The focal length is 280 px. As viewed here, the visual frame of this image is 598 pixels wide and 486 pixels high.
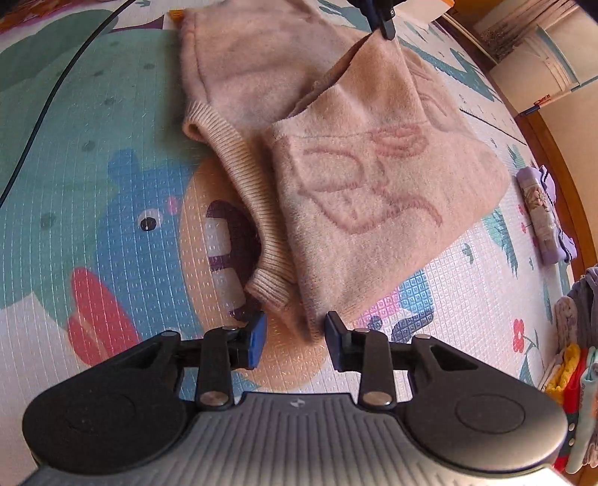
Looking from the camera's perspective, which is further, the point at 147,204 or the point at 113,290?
the point at 147,204

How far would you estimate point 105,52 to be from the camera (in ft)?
0.566

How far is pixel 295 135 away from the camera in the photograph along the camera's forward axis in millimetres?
185

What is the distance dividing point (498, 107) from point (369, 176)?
2.826ft

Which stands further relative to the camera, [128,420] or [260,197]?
[260,197]

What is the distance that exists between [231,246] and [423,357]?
0.135 m

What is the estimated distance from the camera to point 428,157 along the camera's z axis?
242 mm

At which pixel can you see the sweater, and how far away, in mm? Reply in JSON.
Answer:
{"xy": [374, 194], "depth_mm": 201}

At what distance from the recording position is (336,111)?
202 mm

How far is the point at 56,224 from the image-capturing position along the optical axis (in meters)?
0.130

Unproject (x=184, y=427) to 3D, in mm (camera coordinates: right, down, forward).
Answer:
(-22, 35, 45)

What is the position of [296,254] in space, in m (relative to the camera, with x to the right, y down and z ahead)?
(0.001, 0.002, 0.165)

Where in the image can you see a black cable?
(56, 86)

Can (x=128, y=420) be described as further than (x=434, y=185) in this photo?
No

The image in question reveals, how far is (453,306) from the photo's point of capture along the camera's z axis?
248 mm

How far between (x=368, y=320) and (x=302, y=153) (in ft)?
0.432

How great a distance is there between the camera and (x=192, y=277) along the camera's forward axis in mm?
160

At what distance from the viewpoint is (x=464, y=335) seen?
24.4cm

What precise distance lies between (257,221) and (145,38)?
245 mm
